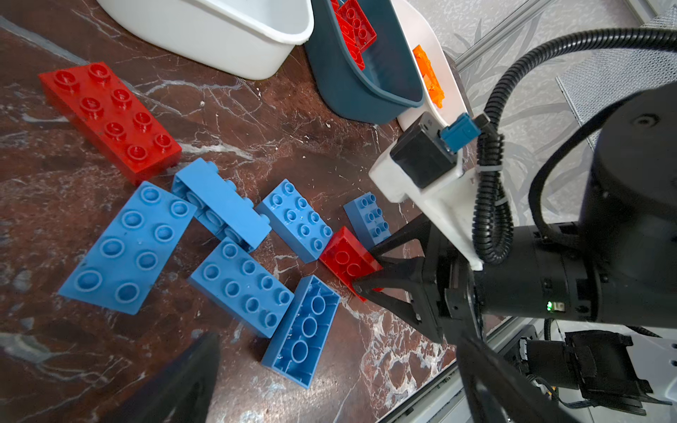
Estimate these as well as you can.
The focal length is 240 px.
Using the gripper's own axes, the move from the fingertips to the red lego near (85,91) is 14.5 cm to the left, 8.4 cm up and 9.3 cm forward.
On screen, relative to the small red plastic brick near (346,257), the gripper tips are lower.
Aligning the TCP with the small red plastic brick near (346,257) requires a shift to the right.
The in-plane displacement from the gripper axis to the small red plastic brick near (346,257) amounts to 1.1 cm to the right and 4.7 cm down.
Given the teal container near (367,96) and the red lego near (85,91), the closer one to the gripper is the red lego.
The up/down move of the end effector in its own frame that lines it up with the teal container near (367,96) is 7.6 cm up.
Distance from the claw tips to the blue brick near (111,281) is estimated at 11.7 cm.
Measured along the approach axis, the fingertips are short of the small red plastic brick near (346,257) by 11.6 cm.
